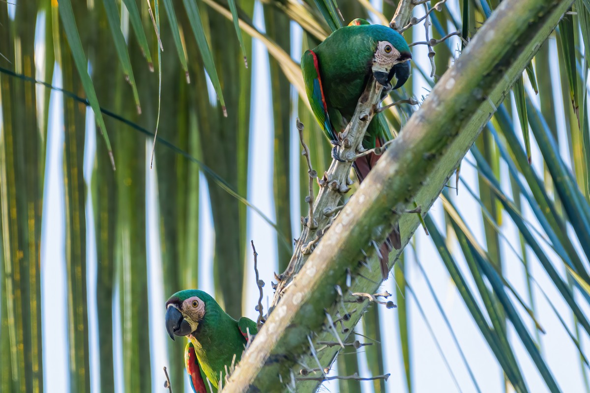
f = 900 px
greater camera distance (the surface at (244, 112), the bare twig seen at (312, 176))	the surface at (244, 112)
depth to the dry twig seen at (259, 286)	1.3 m
the surface at (379, 60) depth value	1.9 m
the bare twig seen at (312, 176) to the dry twig seen at (259, 286) straight line	0.2 m
